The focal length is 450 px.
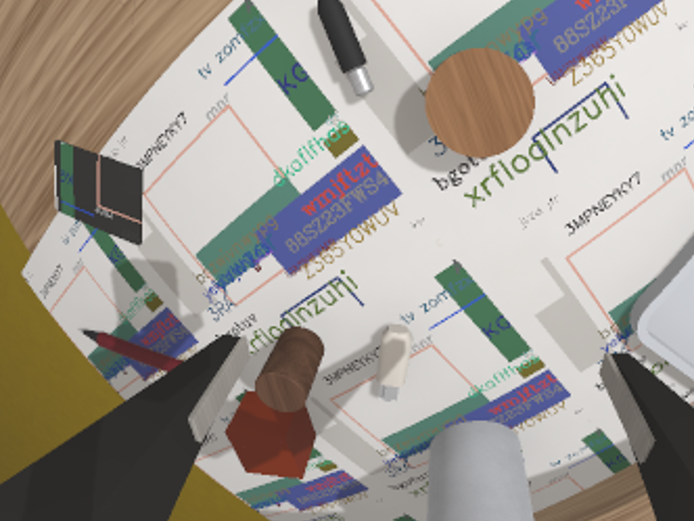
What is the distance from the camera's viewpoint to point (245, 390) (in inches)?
12.58

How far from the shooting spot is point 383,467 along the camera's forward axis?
331 mm

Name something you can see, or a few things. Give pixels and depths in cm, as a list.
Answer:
- card [99, 191]: 27.4 cm
- plug [394, 360]: 26.2 cm
- cylinder [479, 103]: 18.2 cm
- block [270, 438]: 27.4 cm
- mug [479, 509]: 22.7 cm

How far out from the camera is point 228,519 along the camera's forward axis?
1875mm

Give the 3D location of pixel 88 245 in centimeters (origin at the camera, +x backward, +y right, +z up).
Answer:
(-29.7, -19.2, 0.1)

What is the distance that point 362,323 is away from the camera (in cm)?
27.2

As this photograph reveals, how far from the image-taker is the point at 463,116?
0.186 metres

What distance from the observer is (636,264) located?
0.223 metres

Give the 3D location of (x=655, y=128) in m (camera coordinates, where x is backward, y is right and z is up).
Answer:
(-0.188, 0.162, 0.064)

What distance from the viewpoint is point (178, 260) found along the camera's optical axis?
281 millimetres

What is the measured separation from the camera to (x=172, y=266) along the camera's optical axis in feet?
0.935
